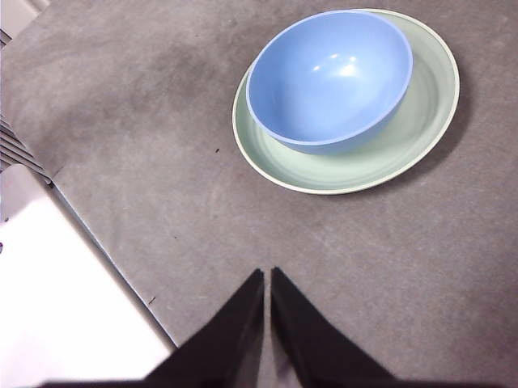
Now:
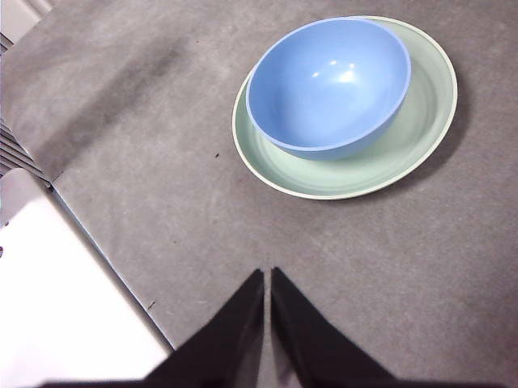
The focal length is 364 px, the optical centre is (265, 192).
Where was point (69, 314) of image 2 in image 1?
[69, 309]
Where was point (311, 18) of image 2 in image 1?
[311, 12]
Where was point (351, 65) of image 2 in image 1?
[352, 59]
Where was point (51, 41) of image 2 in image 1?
[50, 36]
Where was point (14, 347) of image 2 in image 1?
[15, 342]
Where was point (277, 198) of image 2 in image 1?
[277, 193]
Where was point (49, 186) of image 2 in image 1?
[49, 182]
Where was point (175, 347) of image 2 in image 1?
[175, 343]
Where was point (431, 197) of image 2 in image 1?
[433, 191]
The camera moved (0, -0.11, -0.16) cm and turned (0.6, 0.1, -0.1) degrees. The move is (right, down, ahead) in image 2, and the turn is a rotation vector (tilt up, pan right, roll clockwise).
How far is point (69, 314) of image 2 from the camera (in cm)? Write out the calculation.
Same point in image 1: (69, 309)
Lens distortion: small
Corrected for the turn = (69, 309) rotated by (-0.6, -0.1, 0.1) degrees = (67, 313)
Parallax in x = 67 - 69 = -2 px, too small to triangulate
Estimated depth ≈ 35.2 cm
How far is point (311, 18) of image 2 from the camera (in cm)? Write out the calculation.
Same point in image 1: (311, 12)
Lens distortion: small
Corrected for the turn = (311, 12) rotated by (-0.6, -0.1, 0.1) degrees = (310, 17)
Parallax in x = 310 - 311 = -1 px, too small to triangulate
Estimated depth ≈ 41.9 cm
